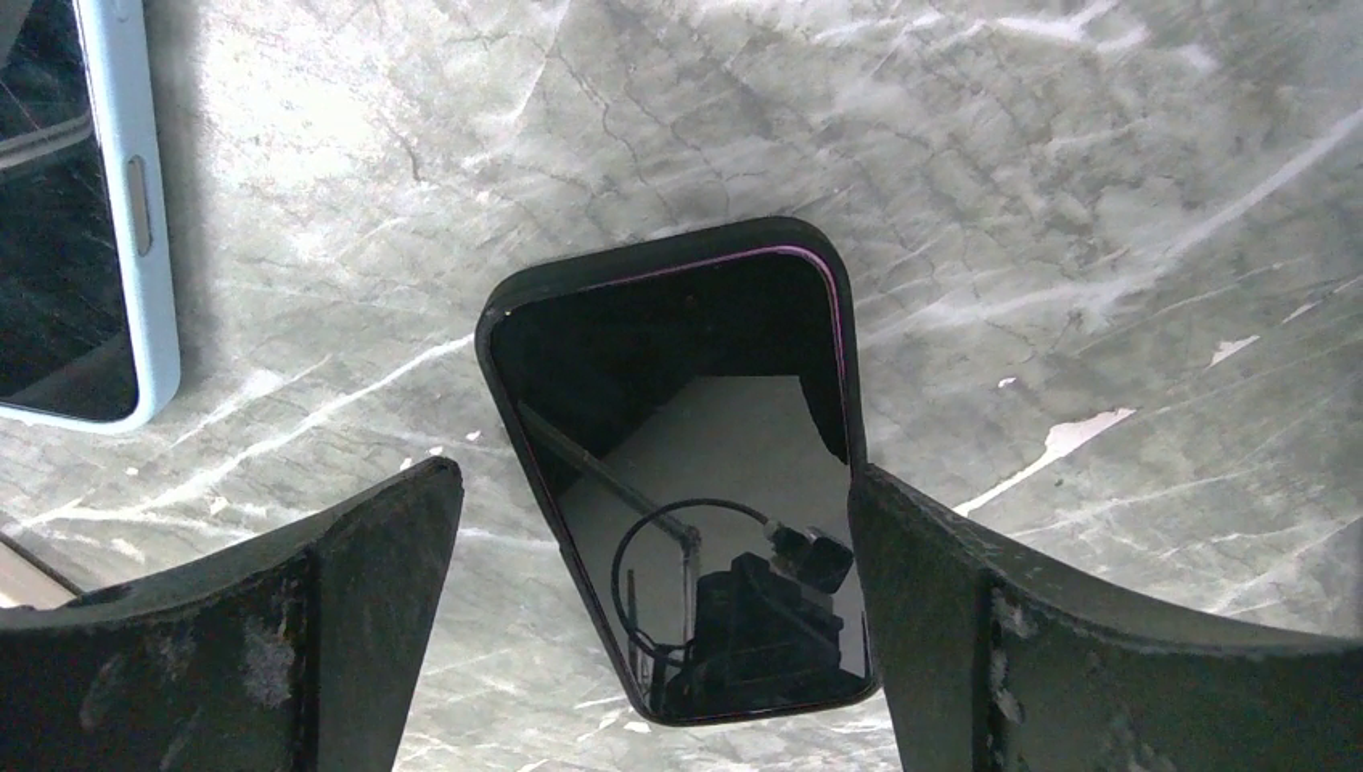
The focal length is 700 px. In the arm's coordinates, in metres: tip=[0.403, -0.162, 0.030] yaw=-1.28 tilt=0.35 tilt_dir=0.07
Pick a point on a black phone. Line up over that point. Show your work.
Black phone: at (669, 346)
Going straight down, the gripper lands at: (650, 448)
Error right in the image ≈ 0.004 m
Error up in the image ≈ 0.026 m
Image right, in the arm's axes = (cos(yaw), sin(yaw)) = (cos(-1.28), sin(-1.28)) = (0.287, -0.958)
Image up, in the arm's axes = (-sin(yaw), cos(yaw)) = (0.958, 0.287)
Move = error right * image right + error up * image up = 0.004 * (0.287, -0.958) + 0.026 * (0.958, 0.287) = (0.026, 0.004) m
Target = tip + move = (0.403, -0.162) + (0.026, 0.004) = (0.429, -0.158) m
Length of the move = sqrt(0.026^2 + 0.004^2) = 0.026 m
Already lined up (within 0.02 m)? 0.026 >= 0.02, so no
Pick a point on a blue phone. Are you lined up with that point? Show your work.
Blue phone: at (87, 296)
Going straight down, the gripper lands at: (650, 448)
Error right in the image ≈ -0.107 m
Error up in the image ≈ 0.038 m
Image right, in the arm's axes = (cos(yaw), sin(yaw)) = (cos(-1.28), sin(-1.28)) = (0.287, -0.958)
Image up, in the arm's axes = (-sin(yaw), cos(yaw)) = (0.958, 0.287)
Move = error right * image right + error up * image up = -0.107 * (0.287, -0.958) + 0.038 * (0.958, 0.287) = (0.006, 0.113) m
Target = tip + move = (0.403, -0.162) + (0.006, 0.113) = (0.409, -0.049) m
Length of the move = sqrt(0.006^2 + 0.113^2) = 0.113 m
Lined up (within 0.02 m)? 0.113 >= 0.02, so no
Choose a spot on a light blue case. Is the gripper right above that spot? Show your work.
Light blue case: at (106, 57)
Going straight down, the gripper lands at: (650, 448)
Error right in the image ≈ -0.086 m
Error up in the image ≈ 0.080 m
Image right, in the arm's axes = (cos(yaw), sin(yaw)) = (cos(-1.28), sin(-1.28)) = (0.287, -0.958)
Image up, in the arm's axes = (-sin(yaw), cos(yaw)) = (0.958, 0.287)
Move = error right * image right + error up * image up = -0.086 * (0.287, -0.958) + 0.080 * (0.958, 0.287) = (0.052, 0.105) m
Target = tip + move = (0.403, -0.162) + (0.052, 0.105) = (0.455, -0.057) m
Length of the move = sqrt(0.052^2 + 0.105^2) = 0.117 m
Lined up (within 0.02 m)? 0.117 >= 0.02, so no
